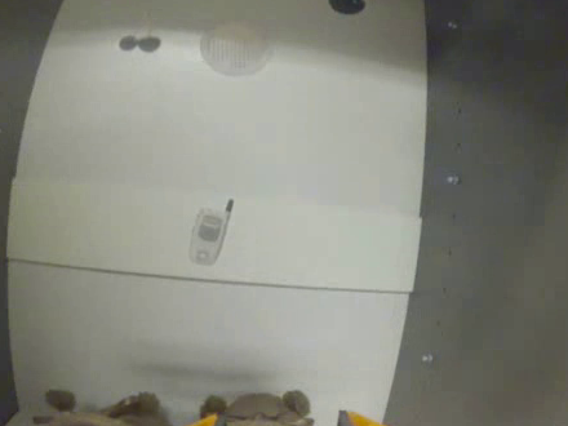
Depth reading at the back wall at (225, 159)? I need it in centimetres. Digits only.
33
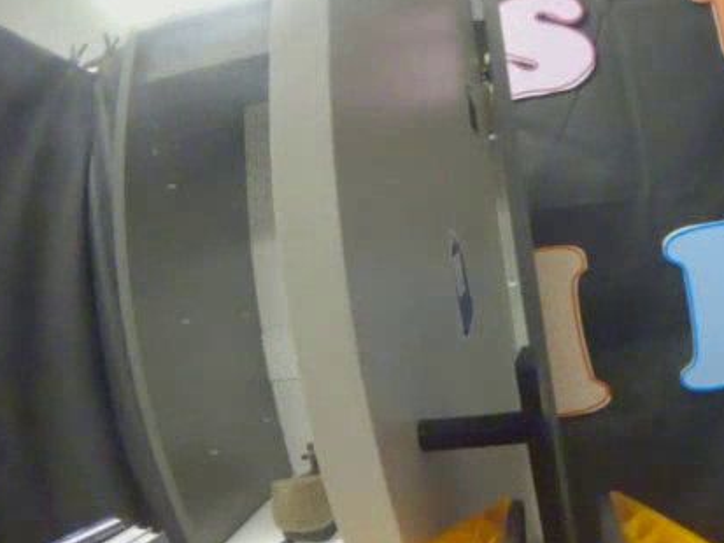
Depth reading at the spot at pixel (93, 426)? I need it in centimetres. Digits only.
101
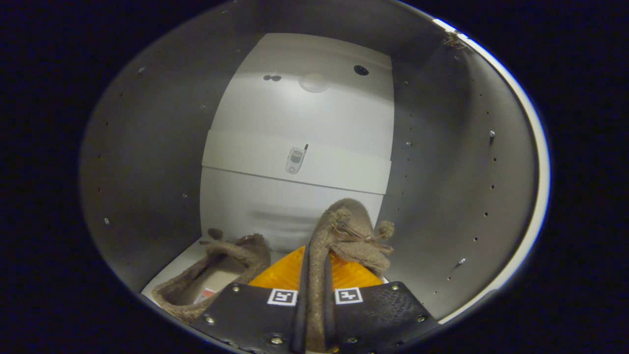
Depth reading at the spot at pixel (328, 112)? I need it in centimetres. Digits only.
26
